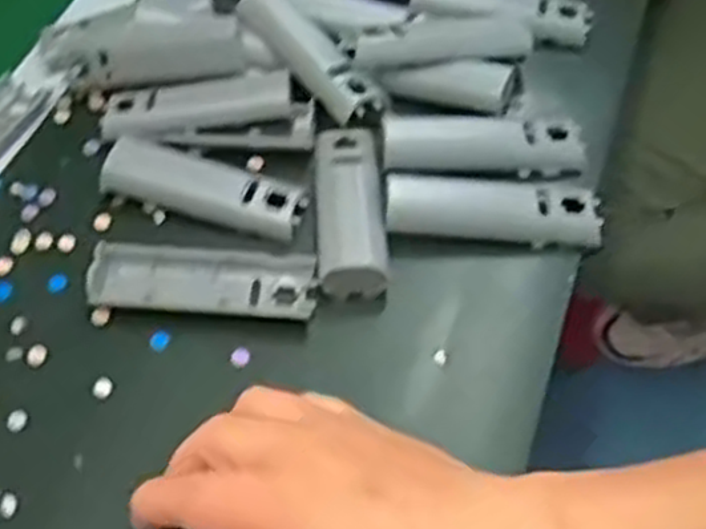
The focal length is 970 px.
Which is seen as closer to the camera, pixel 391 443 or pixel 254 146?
pixel 391 443

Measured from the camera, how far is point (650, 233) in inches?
34.87

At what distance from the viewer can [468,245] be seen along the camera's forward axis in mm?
484

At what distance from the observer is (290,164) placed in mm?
518

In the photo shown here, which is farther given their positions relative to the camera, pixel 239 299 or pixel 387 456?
pixel 239 299

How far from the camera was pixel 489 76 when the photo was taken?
542 millimetres

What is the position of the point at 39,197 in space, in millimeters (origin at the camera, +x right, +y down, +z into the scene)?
(-166, -36, 503)

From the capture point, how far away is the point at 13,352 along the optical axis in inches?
17.39

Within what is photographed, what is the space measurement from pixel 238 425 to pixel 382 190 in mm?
165

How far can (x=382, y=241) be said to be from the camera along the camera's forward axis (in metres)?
0.471

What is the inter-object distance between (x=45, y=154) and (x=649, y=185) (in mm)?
526

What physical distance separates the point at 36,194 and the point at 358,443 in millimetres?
254

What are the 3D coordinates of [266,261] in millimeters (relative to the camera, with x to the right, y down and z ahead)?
(-42, -2, 466)

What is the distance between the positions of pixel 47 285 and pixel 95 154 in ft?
0.292

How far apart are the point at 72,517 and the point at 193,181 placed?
0.596ft

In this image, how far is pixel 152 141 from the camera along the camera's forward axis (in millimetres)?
505

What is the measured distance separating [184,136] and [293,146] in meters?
0.058

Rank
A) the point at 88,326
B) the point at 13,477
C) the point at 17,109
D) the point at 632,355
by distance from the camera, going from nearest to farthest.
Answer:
the point at 13,477 → the point at 88,326 → the point at 17,109 → the point at 632,355

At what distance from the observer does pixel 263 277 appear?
1.532 ft

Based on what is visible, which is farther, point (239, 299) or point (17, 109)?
point (17, 109)

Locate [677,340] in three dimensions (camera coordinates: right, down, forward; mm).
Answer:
(387, 92, 1197)

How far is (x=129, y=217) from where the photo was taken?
0.496 meters

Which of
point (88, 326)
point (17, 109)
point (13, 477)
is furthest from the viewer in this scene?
point (17, 109)
